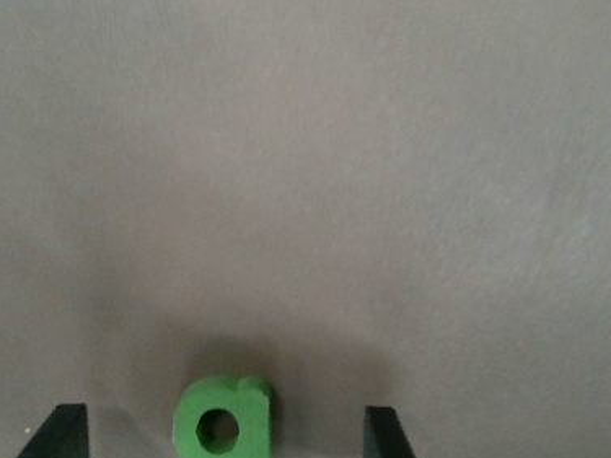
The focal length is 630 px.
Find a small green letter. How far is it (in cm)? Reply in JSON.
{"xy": [217, 405], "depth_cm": 14.8}
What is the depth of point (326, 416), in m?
0.159
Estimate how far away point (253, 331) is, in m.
0.157
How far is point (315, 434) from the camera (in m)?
0.160
